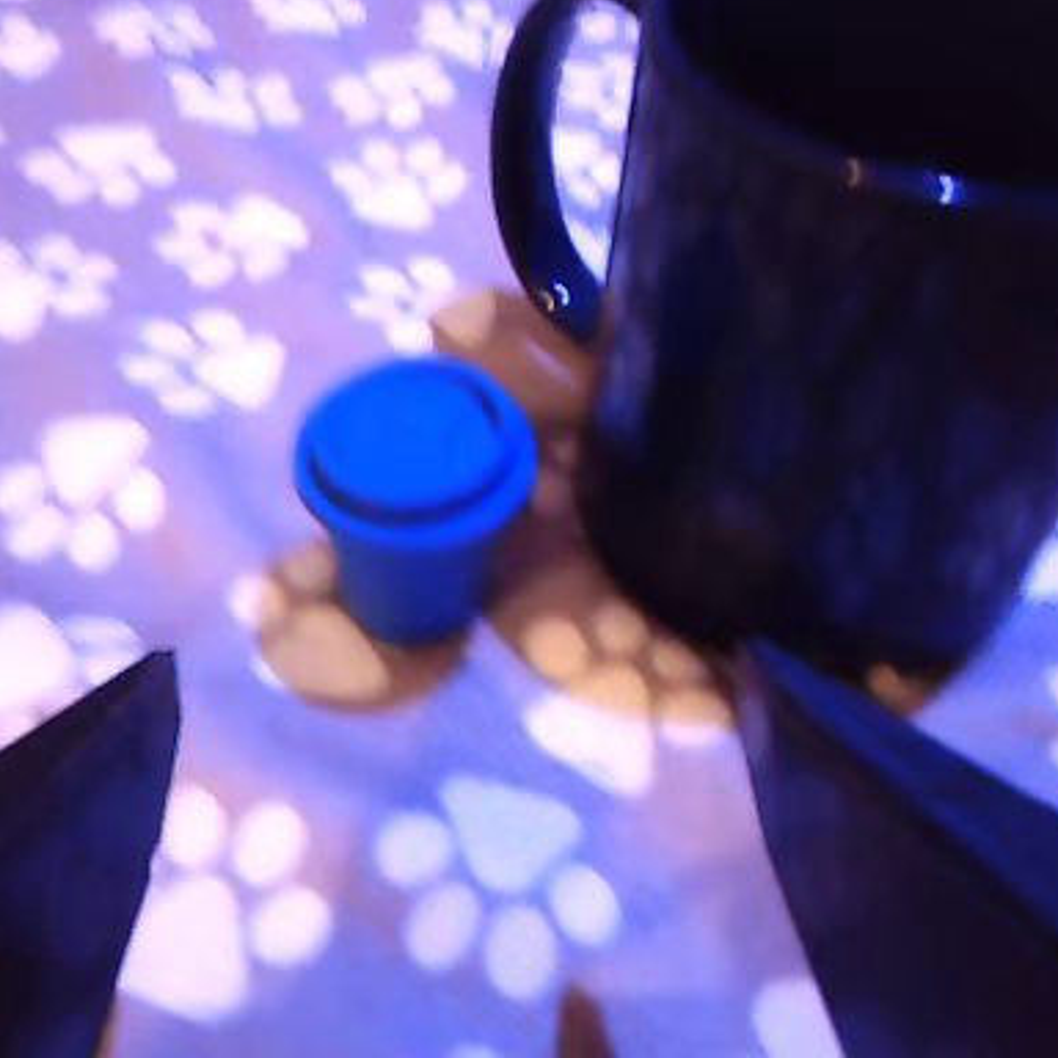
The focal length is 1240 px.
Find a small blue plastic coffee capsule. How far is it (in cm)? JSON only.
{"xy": [414, 453], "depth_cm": 18.2}
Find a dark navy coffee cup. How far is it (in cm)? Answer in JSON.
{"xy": [949, 150], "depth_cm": 21.1}
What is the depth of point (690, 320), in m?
0.171
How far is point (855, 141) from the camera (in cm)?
21.6
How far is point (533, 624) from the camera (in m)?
0.206
